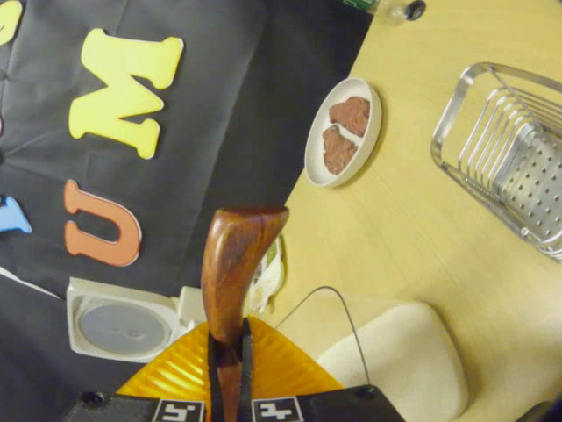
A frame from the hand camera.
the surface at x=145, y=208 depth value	76.2 centimetres.
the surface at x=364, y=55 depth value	47.9 centimetres.
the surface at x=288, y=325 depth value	47.9 centimetres.
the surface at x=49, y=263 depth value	81.4 centimetres.
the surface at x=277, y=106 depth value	63.2 centimetres.
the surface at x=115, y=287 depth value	41.3 centimetres.
